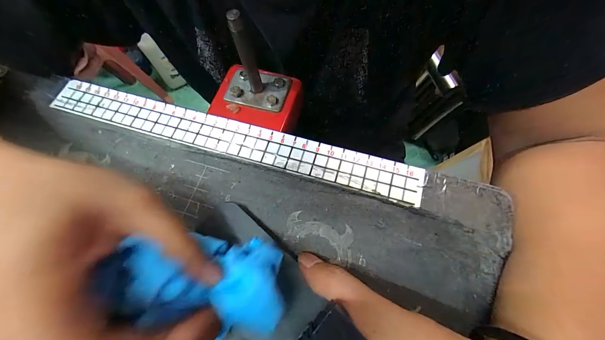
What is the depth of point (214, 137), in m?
0.212
